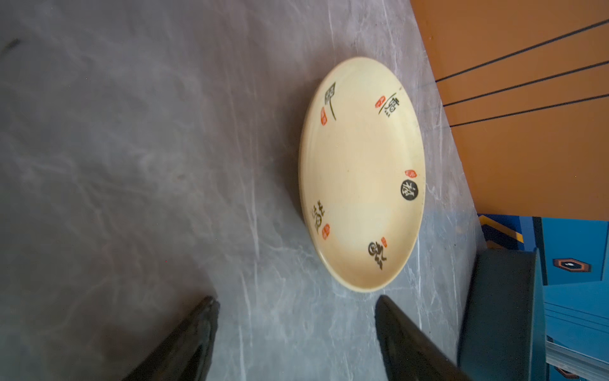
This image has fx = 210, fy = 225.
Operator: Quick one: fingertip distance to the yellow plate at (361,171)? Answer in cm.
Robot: 11.0 centimetres
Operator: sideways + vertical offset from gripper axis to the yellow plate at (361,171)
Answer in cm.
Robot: right 5.3 centimetres, up 2.3 centimetres
